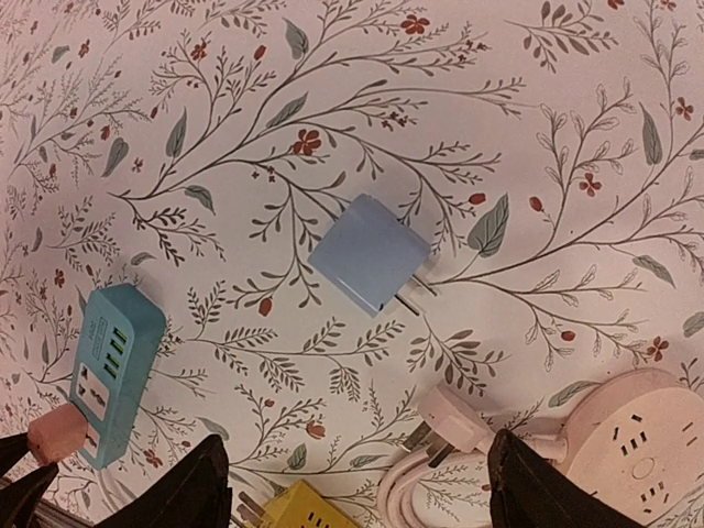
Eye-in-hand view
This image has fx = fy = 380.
What's the camera's distance to the blue charger located at (369, 267)?
The camera sees the blue charger located at (369, 267) at a depth of 16.6 cm.
ok so point (479, 249) and point (216, 422), which one is further away from the camera in this shot
Seen from the camera, of point (479, 249) and point (216, 422) the further one is point (216, 422).
If I'm looking through this camera, how far away is point (512, 273)?
The depth of point (512, 273) is 17.8 cm.
Camera-to-white plug located at (451, 417) range?
The distance between the lens and the white plug located at (451, 417) is 15.7 cm.
Tell me which of point (639, 419) and point (264, 509) is more distant from the lens.
Of the pair point (639, 419) and point (264, 509), the one farther out is point (264, 509).
Which of these is closer to the viewer: point (582, 352) or point (125, 33)?
When point (582, 352) and point (125, 33) are compared by distance to the camera, the closer is point (582, 352).
